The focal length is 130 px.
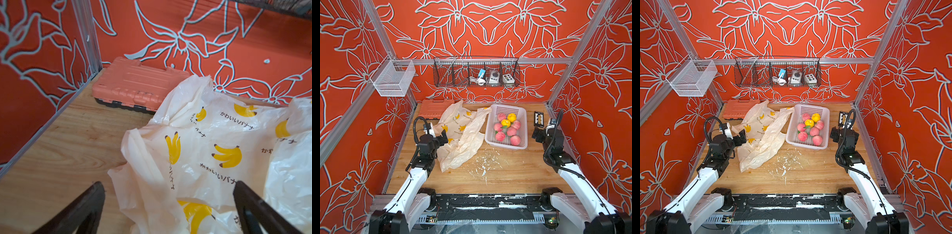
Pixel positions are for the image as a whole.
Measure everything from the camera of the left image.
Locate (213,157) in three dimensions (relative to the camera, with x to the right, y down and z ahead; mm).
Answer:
(119, 77, 262)

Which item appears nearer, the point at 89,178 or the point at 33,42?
the point at 89,178

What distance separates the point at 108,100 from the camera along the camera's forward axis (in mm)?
354

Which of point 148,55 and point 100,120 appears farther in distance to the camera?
point 148,55

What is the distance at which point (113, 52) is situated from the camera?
463 millimetres

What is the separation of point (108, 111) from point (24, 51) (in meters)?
0.197

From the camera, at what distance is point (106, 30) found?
42.4 centimetres

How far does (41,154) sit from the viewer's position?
29.5 cm

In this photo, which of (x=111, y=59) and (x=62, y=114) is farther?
(x=111, y=59)

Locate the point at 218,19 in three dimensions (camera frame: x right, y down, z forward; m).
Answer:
(0.179, -0.262, 0.352)

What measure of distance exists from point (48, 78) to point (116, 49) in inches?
8.20

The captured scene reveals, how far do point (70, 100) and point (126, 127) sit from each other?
8.82 inches

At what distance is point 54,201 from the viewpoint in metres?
0.245

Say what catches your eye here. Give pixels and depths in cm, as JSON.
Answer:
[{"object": "orange tool case", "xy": [137, 86], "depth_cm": 36.3}, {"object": "crumpled cream plastic bag", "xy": [212, 145], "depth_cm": 27.5}]

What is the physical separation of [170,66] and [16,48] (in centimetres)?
37.1

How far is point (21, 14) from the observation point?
0.275m

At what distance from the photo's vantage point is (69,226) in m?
0.071

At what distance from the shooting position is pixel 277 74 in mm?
431
